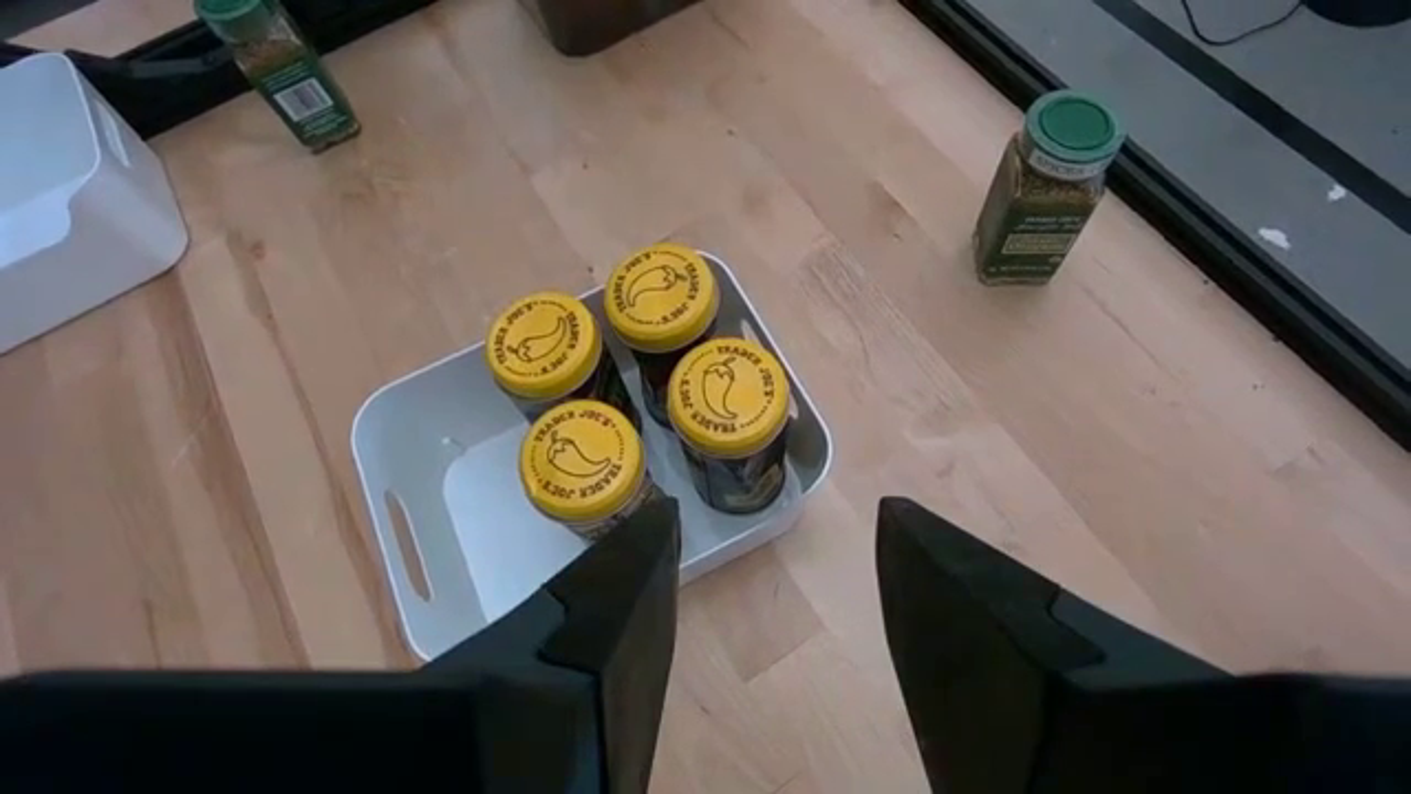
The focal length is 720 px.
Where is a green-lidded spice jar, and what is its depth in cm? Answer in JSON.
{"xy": [1050, 177], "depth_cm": 33.7}
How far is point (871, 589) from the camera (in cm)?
36.0
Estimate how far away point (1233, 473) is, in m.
0.366
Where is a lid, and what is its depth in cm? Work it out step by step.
Pixel: (664, 294)
Edge pixels: (611, 324), (711, 274)
Size in the image = sqrt((711 - 611)^2 + (324 - 274)^2) = 112 px
Physical size ≈ 4.8 cm
Distance = focal length * physical size / size in the image = 720 * 4.8 / 112 = 30.9 cm
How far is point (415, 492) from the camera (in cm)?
36.4
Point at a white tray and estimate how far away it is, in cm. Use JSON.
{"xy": [437, 426], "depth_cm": 37.7}
